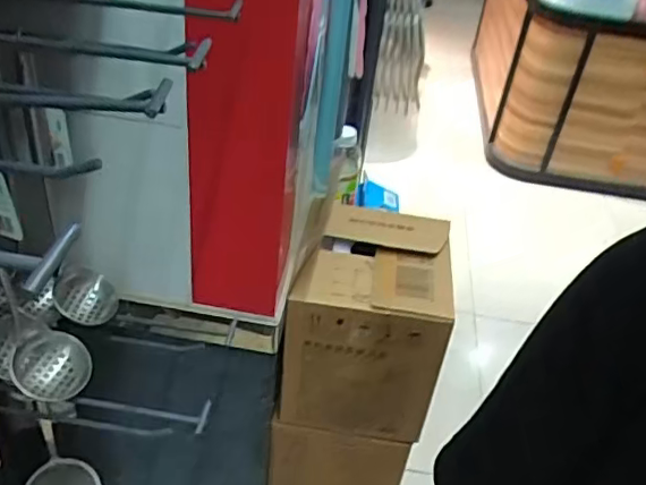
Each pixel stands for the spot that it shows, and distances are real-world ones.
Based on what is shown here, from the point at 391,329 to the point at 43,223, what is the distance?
47.0 cm

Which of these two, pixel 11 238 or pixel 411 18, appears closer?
pixel 11 238

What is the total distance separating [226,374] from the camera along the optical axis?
88.5cm

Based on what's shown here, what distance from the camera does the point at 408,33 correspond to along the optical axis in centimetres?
206.6

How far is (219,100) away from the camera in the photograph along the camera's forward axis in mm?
671

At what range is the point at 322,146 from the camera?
95.1 cm

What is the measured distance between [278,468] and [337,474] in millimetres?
104

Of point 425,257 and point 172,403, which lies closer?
point 172,403

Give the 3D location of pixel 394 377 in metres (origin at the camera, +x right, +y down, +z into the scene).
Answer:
(0.106, 0.199, 0.938)

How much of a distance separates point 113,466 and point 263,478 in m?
0.26

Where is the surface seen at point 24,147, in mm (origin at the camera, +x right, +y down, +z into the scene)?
(-254, -81, 544)

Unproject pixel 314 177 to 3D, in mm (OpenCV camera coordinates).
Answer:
(-13, -101, 987)

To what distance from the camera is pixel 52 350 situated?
611 mm

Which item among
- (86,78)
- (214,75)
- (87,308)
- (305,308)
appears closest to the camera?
(86,78)

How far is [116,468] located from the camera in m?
1.03

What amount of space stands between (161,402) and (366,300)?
0.32 metres

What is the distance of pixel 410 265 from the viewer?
97.7 centimetres

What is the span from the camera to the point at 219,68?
1.861 feet

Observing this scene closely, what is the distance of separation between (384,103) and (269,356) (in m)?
1.36

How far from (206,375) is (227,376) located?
29mm

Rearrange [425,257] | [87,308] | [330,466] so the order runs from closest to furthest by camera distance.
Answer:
[87,308] → [425,257] → [330,466]

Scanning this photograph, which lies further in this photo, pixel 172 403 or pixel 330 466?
pixel 330 466

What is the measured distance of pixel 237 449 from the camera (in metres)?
1.05
